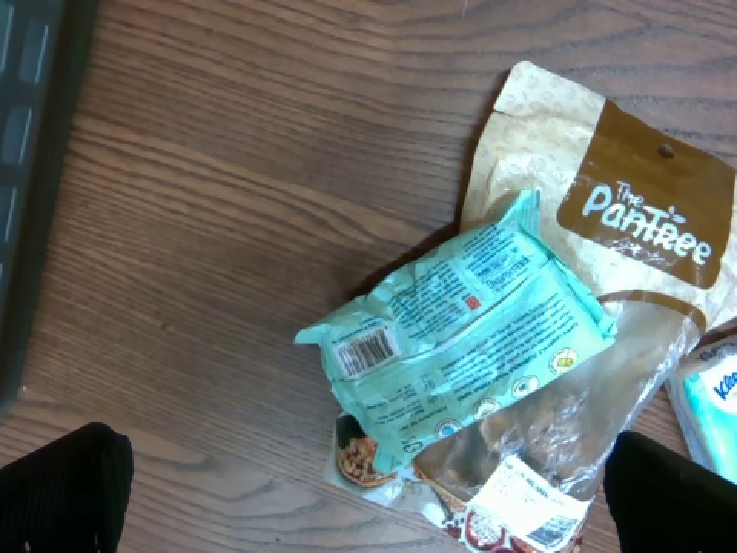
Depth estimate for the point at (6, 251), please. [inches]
9.2 in
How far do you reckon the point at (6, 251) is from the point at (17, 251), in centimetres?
1.3 cm
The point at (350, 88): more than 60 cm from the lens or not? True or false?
False
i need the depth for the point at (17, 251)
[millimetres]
246 mm
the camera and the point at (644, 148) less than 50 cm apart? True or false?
True
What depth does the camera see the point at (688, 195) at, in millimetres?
212 mm
